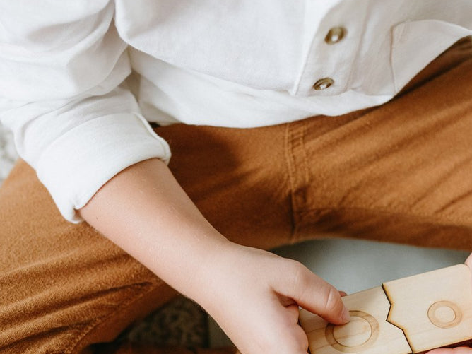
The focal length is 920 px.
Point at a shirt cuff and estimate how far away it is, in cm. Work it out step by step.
Pixel: (95, 157)
Opposite edges: (46, 186), (150, 126)
Apparent size = sqrt((150 - 46)**2 + (186 - 126)**2) = 120 px
True size ~ 7.0 cm
Depth = focal length * true size / apparent size = 920 * 7.0 / 120 = 53.7 cm
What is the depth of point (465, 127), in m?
0.621
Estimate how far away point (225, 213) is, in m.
0.601
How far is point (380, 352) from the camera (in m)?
0.488
